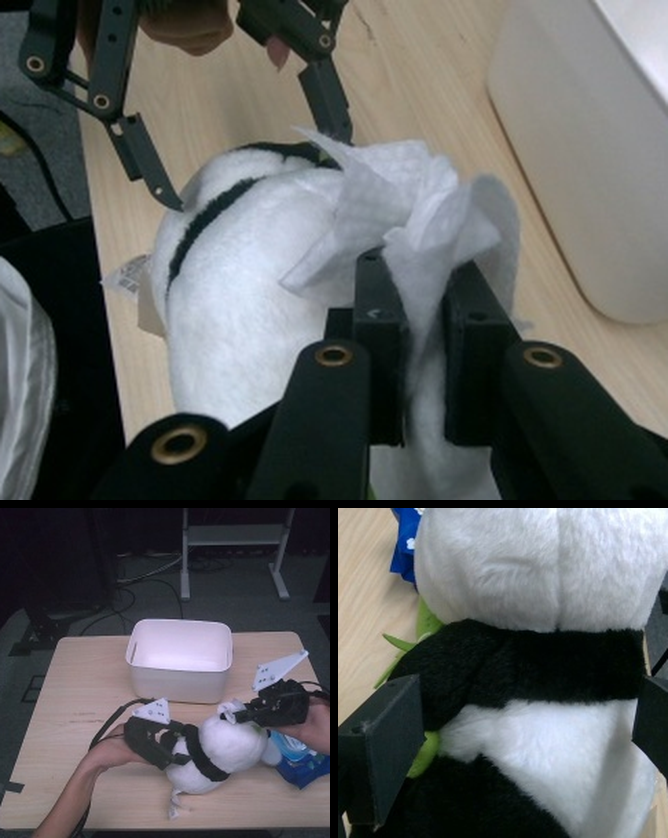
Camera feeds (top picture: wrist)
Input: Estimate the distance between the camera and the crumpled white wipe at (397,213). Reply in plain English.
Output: It's about 10.9 cm away.
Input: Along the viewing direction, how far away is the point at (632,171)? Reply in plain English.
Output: It's 22.3 cm away.
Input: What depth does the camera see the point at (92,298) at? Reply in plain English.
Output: That's 42.2 cm.
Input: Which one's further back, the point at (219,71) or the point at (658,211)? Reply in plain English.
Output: The farther one is the point at (219,71).
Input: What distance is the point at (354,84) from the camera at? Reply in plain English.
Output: The point at (354,84) sits about 39.5 cm away.
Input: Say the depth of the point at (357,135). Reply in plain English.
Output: Looks like 37.0 cm.
